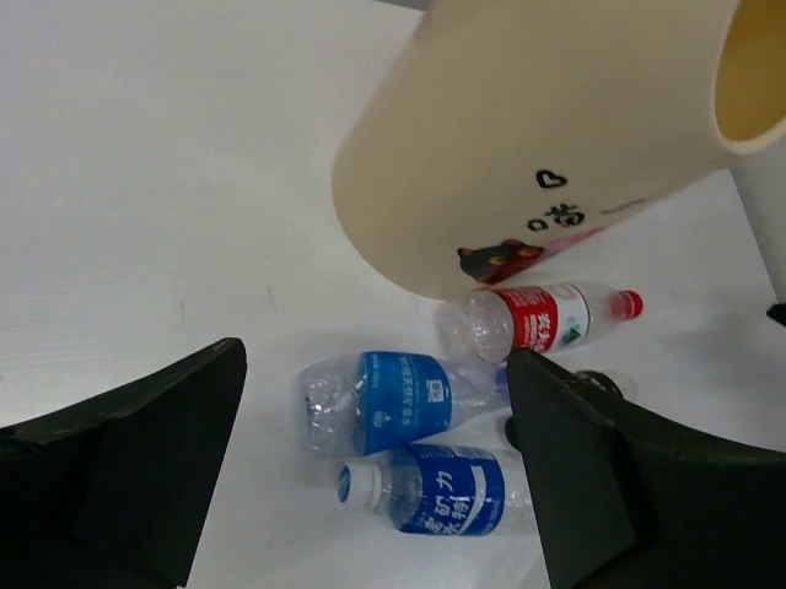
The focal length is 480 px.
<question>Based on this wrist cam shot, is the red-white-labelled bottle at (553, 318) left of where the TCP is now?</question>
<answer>No.</answer>
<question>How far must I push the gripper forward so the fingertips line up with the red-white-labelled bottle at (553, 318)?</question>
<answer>6.6 inches.</answer>
